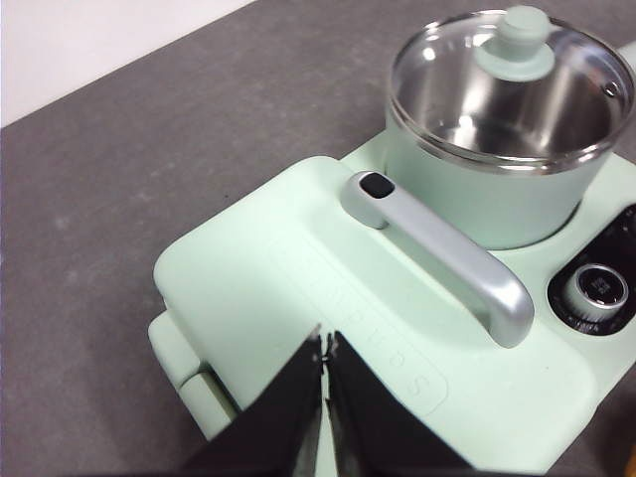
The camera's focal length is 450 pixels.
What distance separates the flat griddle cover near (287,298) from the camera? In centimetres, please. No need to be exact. About 29 centimetres.
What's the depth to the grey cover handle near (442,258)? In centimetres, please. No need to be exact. Looks like 25 centimetres.
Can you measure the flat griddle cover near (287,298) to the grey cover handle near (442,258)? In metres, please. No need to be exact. Estimated: 0.10 metres.
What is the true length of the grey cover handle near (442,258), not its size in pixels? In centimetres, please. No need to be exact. Best guess, 14 centimetres.
